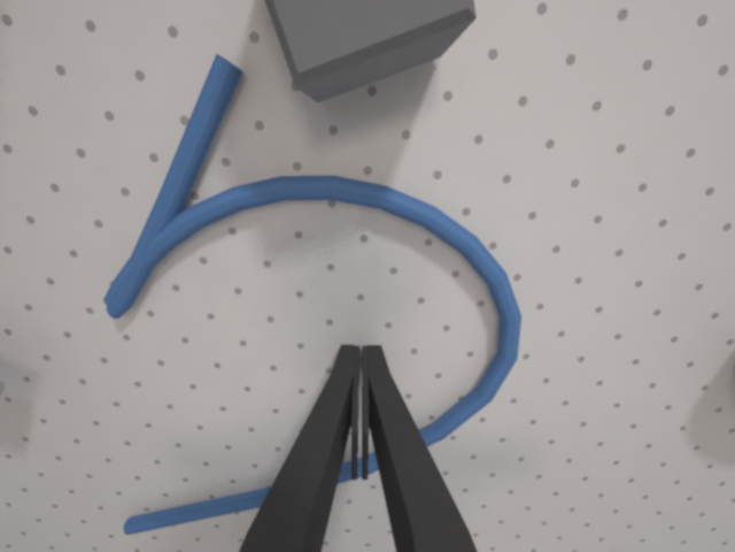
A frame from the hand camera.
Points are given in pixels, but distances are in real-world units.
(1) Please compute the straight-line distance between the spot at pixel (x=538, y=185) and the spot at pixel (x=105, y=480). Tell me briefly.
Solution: Estimated: 7.7 in.
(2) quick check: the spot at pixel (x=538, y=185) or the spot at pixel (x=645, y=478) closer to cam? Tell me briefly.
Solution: The spot at pixel (x=538, y=185), by the look of it.
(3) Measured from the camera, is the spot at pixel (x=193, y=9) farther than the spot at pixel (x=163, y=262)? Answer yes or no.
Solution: no
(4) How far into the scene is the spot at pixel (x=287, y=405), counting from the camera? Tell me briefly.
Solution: I'd say 4.9 in.
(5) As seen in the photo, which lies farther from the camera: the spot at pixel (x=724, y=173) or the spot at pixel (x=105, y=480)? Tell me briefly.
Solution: The spot at pixel (x=105, y=480) is further away.
